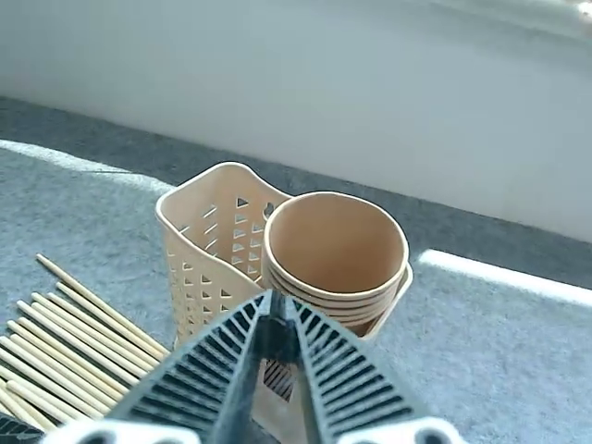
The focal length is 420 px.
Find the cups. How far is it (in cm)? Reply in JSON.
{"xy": [335, 248], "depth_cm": 25.4}
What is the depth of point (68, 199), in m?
0.45
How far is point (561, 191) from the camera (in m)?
0.52
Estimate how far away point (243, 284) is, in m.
0.22
